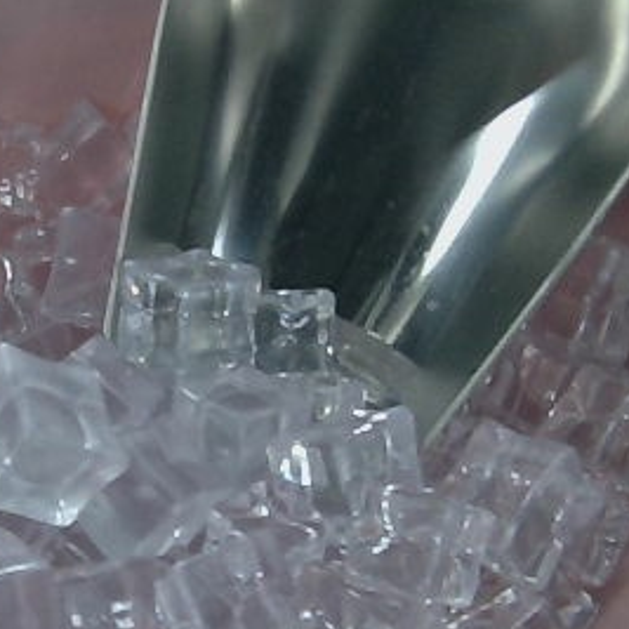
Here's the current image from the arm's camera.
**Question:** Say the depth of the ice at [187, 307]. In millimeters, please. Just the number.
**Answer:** 231

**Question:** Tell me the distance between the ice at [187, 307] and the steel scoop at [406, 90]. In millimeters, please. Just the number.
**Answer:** 63

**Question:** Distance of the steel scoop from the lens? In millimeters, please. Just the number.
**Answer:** 226

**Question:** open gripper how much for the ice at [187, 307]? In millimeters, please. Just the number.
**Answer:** 29

